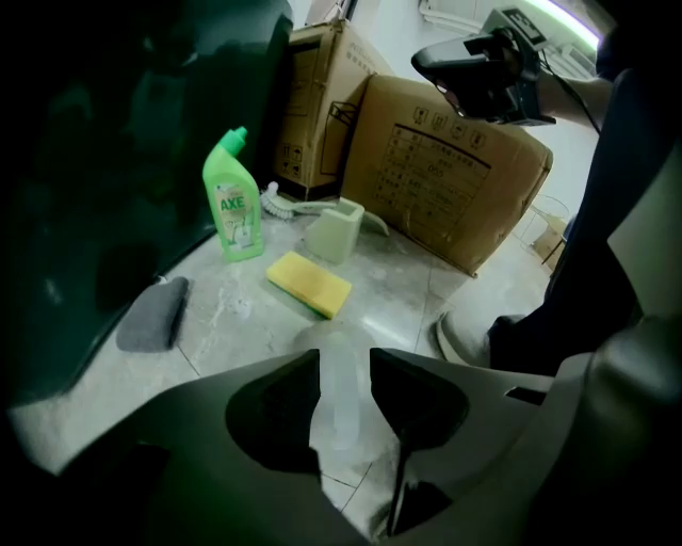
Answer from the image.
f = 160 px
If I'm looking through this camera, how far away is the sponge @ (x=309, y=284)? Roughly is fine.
The distance between the lens and the sponge @ (x=309, y=284) is 11 in.
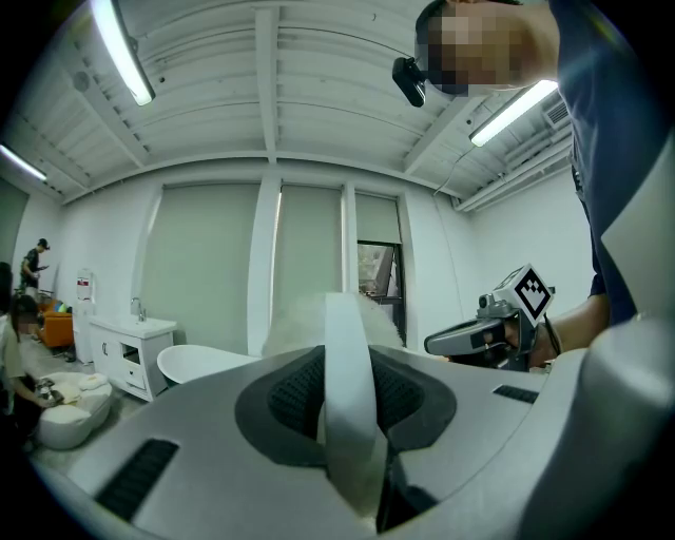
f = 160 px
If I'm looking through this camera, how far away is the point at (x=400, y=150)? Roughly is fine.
The distance between the lens and the point at (x=400, y=150) is 68 in.
